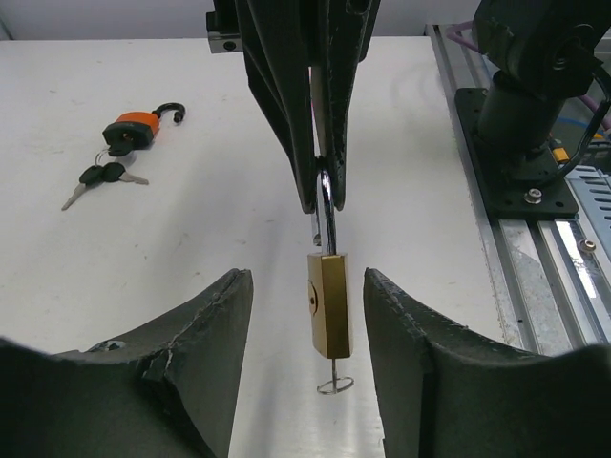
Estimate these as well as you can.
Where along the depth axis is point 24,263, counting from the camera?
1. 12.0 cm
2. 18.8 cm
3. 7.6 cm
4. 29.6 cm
4
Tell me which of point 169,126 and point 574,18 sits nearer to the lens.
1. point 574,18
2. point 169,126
1
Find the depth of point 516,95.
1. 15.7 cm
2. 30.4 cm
2
